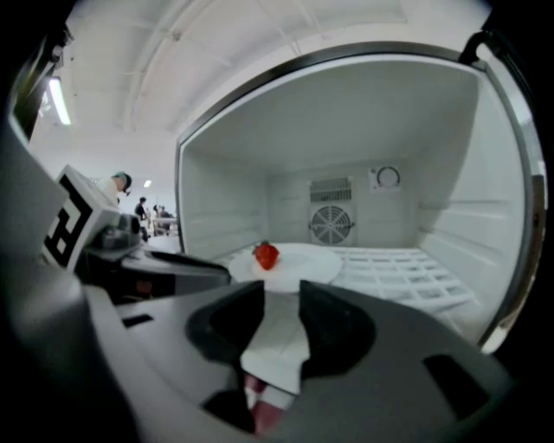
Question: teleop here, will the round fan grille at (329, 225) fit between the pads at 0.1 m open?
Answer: Yes.

